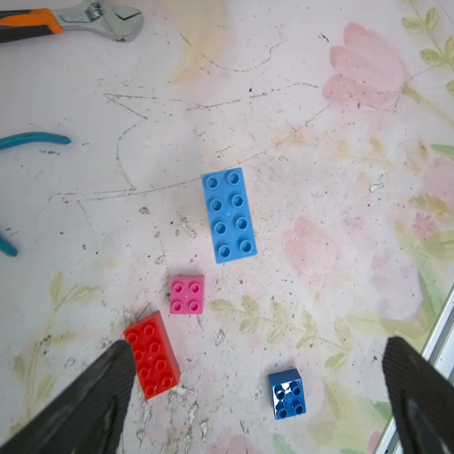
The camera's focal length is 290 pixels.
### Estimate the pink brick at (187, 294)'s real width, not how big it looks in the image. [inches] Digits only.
1.3

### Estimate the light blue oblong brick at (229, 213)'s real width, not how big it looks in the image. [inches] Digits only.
1.2

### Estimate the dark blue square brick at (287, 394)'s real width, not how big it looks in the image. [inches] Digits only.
1.2

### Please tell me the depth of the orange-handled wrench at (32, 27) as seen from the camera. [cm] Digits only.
28.8

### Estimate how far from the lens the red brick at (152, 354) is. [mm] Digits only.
273

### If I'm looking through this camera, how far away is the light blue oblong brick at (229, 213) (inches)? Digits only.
8.5

